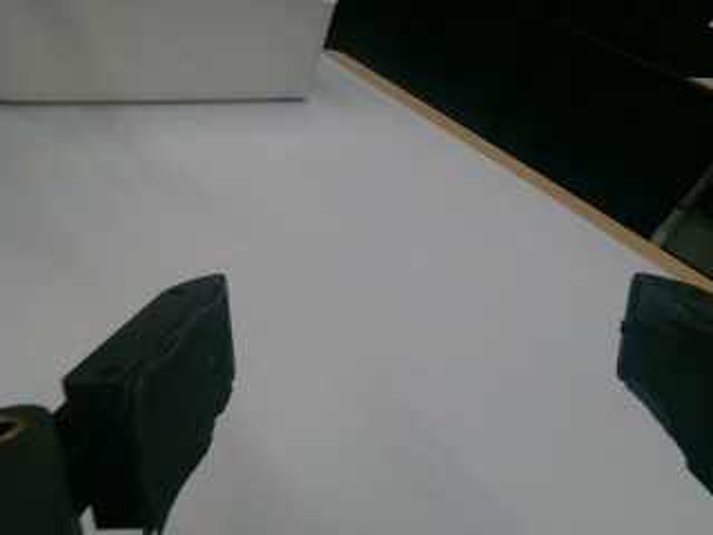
I need to know: is the surface at column 473, row 395 over 0.1 meters from the camera? Write 1 for yes and 0 for no. 1
How far from the surface at column 607, row 134 is the surface at column 45, row 132 in meters? Round it. Reply in plain English. Roughly 1.61 meters in a straight line.
Quick sanity check: the surface at column 183, row 273 more than 0.14 meters out from the camera? Write 1 for yes and 0 for no. 1
what depth is the surface at column 45, row 132 at
Measure in meters. Round it. Reply in plain English. It's 0.32 meters away.
Estimate how far from the lens the surface at column 607, row 134 is. Measure in meters. Round it. Reply in plain English. Roughly 1.52 meters.
What's the spatial distance between the surface at column 183, row 273 and the surface at column 569, row 388 in meters? Round it. Reply in plain English. The distance is about 0.21 meters.
If you measured from the camera, would the surface at column 491, row 168 or the surface at column 569, row 388 be closer? Reply in plain English. The surface at column 569, row 388 is closer.
Under 0.02 meters from the camera, the surface at column 43, row 458? Write 1 for yes and 0 for no. 0
